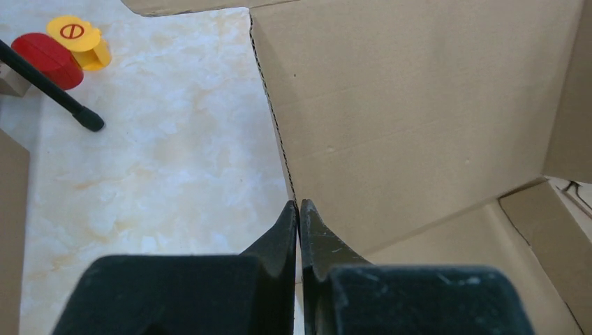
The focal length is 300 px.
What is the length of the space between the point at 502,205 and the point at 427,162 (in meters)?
0.151

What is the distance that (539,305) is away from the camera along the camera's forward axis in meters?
0.290

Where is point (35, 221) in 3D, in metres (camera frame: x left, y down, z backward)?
(0.247, 0.050, -0.277)

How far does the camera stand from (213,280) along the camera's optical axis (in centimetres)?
3.3

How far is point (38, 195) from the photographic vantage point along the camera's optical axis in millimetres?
287

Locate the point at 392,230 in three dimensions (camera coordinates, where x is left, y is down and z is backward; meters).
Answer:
(-0.070, 0.048, -0.231)

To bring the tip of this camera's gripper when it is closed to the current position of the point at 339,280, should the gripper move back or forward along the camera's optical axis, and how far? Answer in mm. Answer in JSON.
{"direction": "back", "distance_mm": 116}

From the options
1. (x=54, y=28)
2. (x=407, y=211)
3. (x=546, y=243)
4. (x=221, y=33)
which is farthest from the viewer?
(x=221, y=33)

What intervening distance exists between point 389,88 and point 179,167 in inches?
9.30

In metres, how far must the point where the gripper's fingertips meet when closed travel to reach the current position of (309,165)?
0.042

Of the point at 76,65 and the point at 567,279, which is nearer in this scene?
the point at 567,279

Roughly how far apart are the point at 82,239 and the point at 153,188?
0.075m

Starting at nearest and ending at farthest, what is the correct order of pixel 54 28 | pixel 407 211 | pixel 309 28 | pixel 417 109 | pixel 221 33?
pixel 309 28 → pixel 417 109 → pixel 407 211 → pixel 54 28 → pixel 221 33

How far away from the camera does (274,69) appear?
15.5cm

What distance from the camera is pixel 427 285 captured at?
3.2 cm

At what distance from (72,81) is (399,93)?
35.7cm

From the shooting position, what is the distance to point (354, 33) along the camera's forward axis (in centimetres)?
16.1

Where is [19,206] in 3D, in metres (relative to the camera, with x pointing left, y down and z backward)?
(0.257, 0.036, -0.273)

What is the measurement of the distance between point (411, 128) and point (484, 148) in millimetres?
69

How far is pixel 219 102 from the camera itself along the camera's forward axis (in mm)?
365

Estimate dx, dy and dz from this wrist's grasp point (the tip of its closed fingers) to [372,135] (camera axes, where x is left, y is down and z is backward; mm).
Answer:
(-45, -40, -41)

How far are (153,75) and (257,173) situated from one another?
7.16 inches

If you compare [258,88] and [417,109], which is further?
[258,88]

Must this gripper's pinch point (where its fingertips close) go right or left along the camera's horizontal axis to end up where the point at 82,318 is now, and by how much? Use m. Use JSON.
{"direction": "left", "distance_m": 0.022}

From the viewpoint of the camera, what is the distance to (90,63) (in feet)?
1.165

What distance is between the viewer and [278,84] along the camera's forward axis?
0.522 ft
